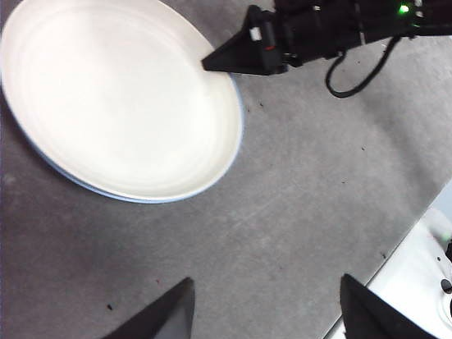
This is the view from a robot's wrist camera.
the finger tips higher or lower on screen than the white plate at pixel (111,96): lower
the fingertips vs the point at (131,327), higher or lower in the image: higher
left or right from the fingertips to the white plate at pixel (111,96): left
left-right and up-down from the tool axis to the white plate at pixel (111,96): 5.9 in to the left, 1.4 in up
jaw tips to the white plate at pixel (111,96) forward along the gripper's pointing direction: 10.2 in
